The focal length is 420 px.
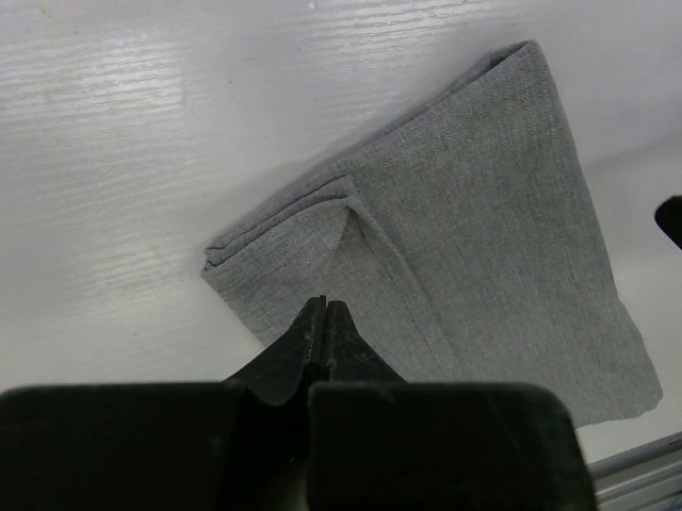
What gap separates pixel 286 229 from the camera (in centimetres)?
18.2

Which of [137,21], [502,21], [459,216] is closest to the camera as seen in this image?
[137,21]

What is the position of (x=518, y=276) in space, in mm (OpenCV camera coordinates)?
(95, 8, 226)

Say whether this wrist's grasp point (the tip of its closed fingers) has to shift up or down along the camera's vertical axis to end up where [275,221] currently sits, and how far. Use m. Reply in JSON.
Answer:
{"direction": "up", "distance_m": 0.033}

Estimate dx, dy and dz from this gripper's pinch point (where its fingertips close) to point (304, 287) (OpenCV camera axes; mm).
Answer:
(-13, -4, 48)

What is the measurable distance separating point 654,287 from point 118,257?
30.4cm

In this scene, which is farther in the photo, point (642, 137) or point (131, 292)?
point (642, 137)

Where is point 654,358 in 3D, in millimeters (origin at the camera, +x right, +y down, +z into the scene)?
(215, 67, 286)

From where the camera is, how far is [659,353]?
28.5 centimetres

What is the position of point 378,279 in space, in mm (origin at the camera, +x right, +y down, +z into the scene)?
(17, 9, 206)

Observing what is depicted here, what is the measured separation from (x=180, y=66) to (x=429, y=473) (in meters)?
0.167

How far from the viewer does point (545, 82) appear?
0.608 ft

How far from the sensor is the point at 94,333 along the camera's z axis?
0.187 meters

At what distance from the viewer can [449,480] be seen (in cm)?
3.0

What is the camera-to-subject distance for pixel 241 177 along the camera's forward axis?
0.576 ft

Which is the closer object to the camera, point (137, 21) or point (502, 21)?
point (137, 21)

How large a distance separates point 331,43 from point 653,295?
0.249 meters

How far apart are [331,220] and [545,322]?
0.142 m

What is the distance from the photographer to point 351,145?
181mm

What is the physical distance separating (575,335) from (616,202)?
0.078 meters

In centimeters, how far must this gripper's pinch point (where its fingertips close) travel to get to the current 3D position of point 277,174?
6.5

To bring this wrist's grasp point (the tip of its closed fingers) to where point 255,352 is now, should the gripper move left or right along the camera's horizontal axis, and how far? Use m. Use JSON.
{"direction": "left", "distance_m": 0.039}

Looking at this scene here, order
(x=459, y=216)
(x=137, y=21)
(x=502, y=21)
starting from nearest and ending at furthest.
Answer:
(x=137, y=21) < (x=502, y=21) < (x=459, y=216)

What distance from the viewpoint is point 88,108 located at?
153 millimetres

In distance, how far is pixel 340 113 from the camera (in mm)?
175

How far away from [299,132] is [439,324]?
0.124 meters

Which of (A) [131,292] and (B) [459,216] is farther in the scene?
(B) [459,216]
